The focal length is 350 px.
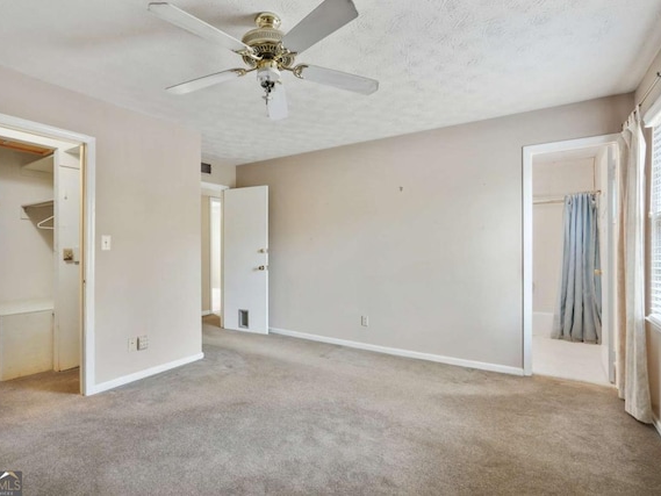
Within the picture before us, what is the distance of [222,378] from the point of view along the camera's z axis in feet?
9.98

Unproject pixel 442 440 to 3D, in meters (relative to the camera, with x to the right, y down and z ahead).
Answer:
(0.67, 1.16, 2.11)

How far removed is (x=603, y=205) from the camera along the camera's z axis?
12.3 feet

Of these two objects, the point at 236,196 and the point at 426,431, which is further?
the point at 236,196

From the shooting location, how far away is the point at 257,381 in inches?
117

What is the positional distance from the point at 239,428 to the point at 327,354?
64.2 inches

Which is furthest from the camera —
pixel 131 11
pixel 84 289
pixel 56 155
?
pixel 56 155

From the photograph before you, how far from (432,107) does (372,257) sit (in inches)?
65.4

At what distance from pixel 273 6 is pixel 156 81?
123 cm

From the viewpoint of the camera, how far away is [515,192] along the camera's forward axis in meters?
3.20

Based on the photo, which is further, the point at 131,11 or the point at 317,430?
the point at 317,430

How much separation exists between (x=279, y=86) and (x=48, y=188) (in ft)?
11.2

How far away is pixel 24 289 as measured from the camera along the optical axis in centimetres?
354

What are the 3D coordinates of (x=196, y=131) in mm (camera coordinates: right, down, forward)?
(-1359, -1179, 3481)

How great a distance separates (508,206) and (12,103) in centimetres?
392

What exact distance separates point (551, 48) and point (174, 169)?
3089mm

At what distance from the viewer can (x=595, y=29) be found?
75.7 inches

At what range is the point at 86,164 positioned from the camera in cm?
266

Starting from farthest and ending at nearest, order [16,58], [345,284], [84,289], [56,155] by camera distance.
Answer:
[345,284] → [56,155] → [84,289] → [16,58]

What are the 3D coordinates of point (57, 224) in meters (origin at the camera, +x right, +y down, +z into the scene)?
(-2.55, -0.22, 3.16)

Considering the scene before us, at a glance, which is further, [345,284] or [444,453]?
[345,284]

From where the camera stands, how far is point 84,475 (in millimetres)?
1723

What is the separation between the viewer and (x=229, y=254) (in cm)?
480
